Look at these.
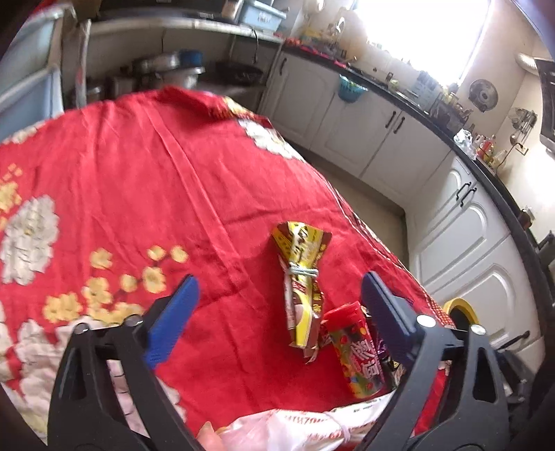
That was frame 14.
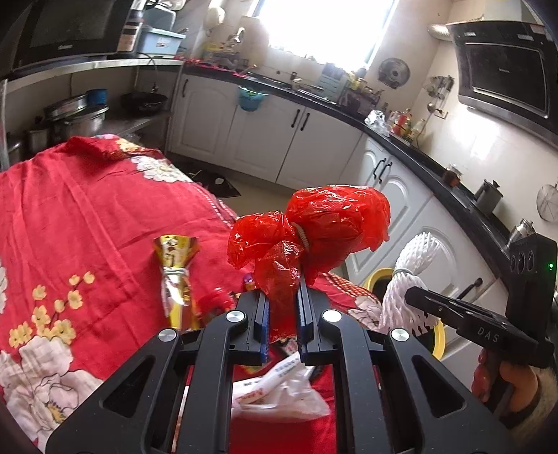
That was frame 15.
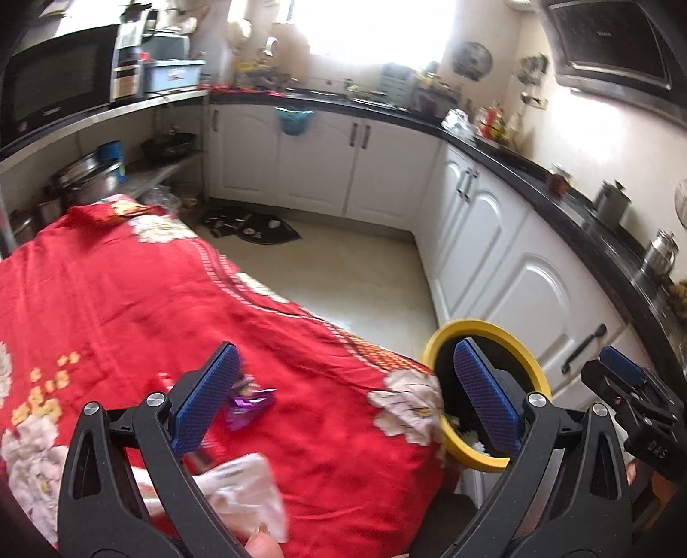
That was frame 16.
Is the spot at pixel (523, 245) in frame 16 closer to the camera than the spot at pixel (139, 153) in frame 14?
no
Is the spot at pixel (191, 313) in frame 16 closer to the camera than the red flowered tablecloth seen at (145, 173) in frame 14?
no
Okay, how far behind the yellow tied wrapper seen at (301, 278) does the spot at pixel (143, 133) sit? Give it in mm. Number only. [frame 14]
84
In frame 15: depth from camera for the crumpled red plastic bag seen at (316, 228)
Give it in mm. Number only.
116
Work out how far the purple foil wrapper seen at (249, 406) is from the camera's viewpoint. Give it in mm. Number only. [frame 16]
198
